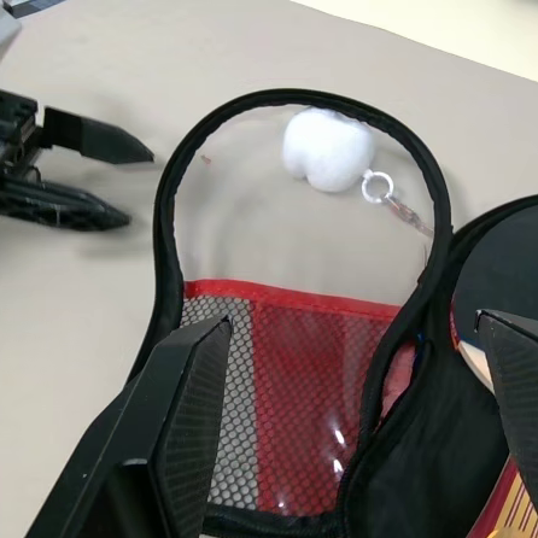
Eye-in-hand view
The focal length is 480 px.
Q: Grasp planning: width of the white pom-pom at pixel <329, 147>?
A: 0.059 metres
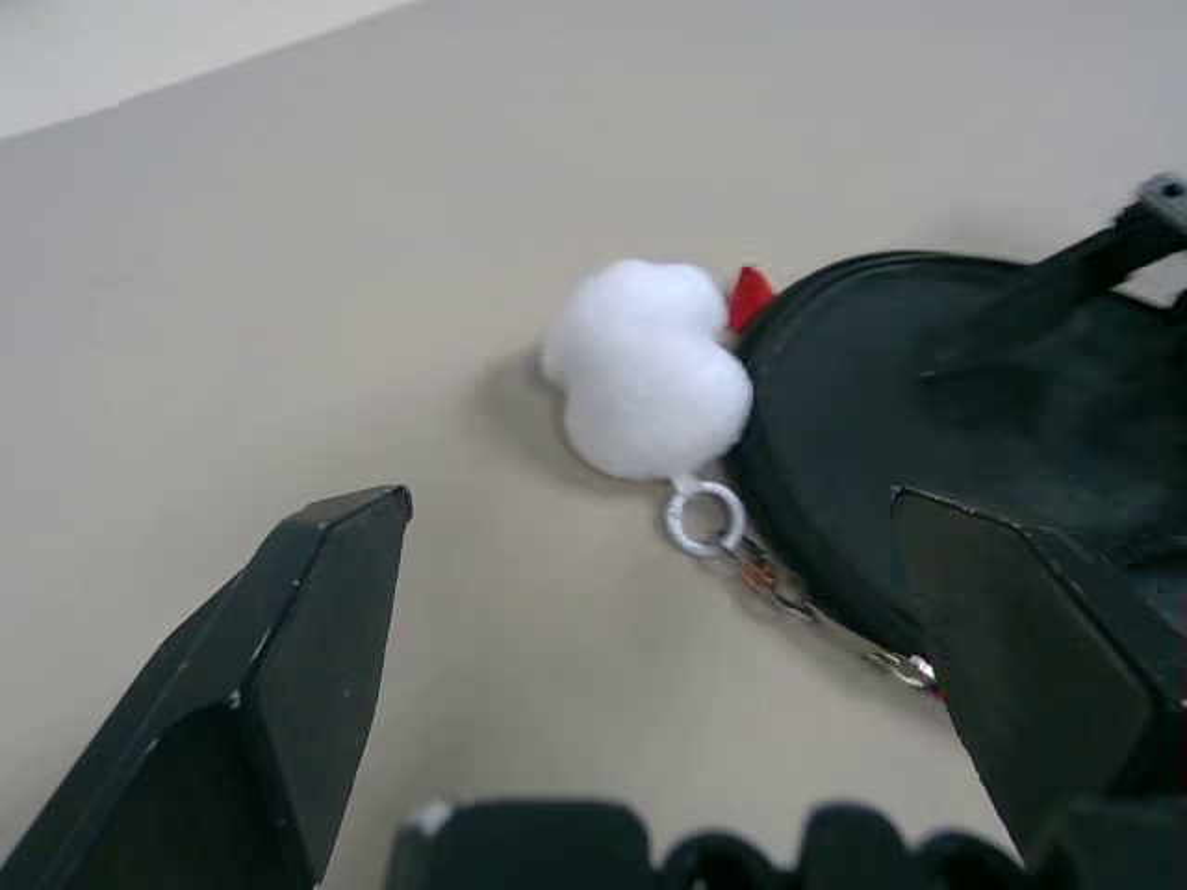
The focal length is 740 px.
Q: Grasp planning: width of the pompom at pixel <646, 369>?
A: 0.047 metres
